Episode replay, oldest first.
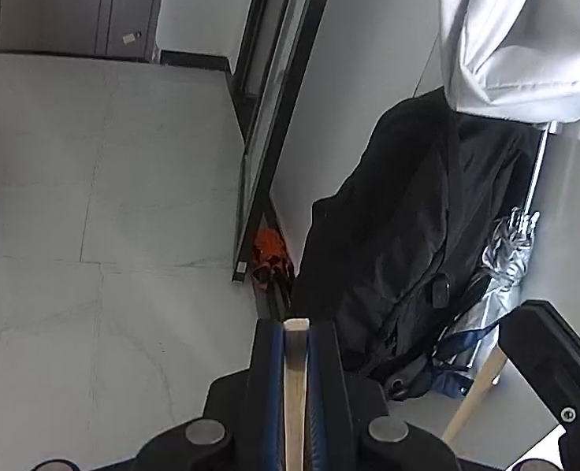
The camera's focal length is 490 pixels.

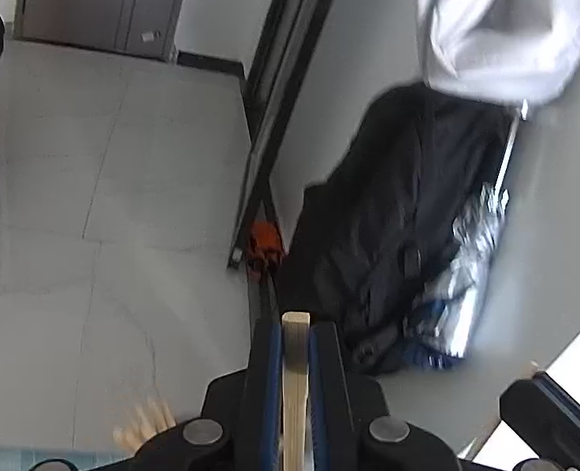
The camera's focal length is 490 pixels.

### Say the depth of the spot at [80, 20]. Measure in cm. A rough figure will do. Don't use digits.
two hundred ten centimetres

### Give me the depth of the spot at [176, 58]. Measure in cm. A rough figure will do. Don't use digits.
two hundred thirty-three centimetres

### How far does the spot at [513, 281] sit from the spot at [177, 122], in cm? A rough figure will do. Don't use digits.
one hundred sixty centimetres

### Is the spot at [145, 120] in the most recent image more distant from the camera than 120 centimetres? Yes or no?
yes

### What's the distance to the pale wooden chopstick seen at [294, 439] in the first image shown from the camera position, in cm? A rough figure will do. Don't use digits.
twelve centimetres

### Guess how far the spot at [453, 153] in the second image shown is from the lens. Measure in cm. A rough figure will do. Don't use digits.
fifty centimetres

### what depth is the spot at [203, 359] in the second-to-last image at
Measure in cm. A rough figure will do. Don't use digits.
one hundred three centimetres

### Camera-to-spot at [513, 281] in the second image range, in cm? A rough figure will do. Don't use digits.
fifty-one centimetres

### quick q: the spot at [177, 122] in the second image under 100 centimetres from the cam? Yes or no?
no

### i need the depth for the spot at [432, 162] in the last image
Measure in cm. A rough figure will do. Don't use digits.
fifty centimetres

